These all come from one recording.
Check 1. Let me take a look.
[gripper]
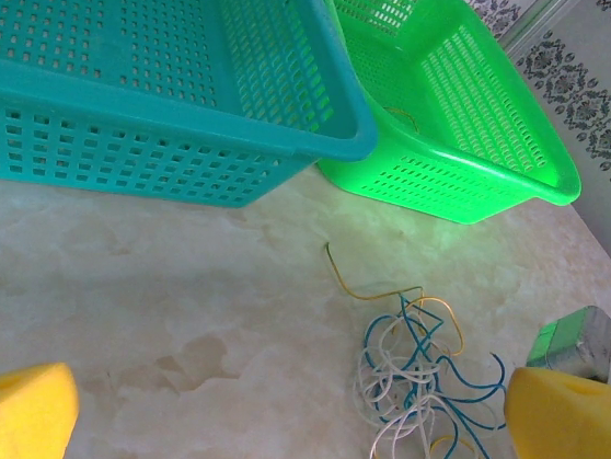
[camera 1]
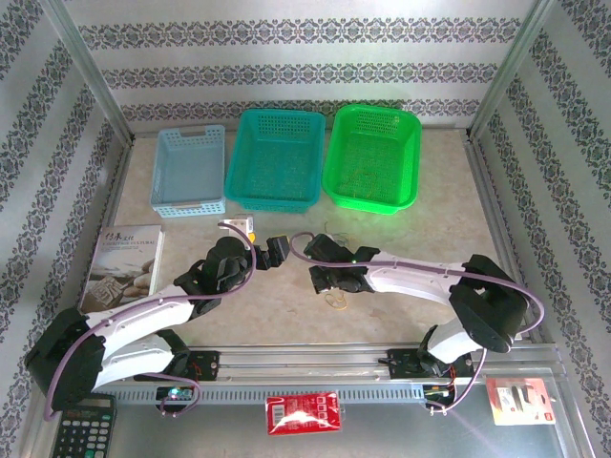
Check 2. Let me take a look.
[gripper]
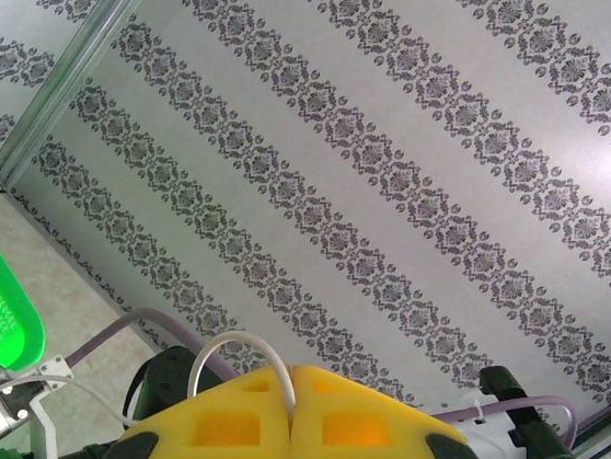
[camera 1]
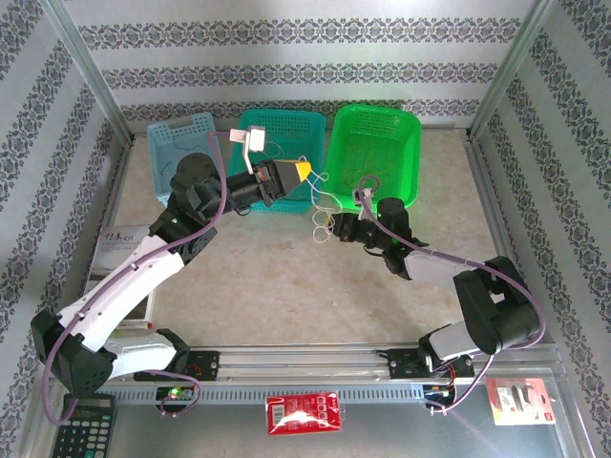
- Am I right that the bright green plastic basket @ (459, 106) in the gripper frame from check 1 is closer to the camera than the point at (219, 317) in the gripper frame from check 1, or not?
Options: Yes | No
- No
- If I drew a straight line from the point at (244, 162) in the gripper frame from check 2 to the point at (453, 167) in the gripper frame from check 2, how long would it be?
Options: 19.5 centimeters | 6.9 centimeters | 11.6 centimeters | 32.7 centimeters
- 32.7 centimeters
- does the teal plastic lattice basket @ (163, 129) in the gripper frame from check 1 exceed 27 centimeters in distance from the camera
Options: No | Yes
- No
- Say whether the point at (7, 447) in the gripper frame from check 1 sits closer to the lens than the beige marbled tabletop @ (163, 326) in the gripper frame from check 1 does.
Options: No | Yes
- Yes
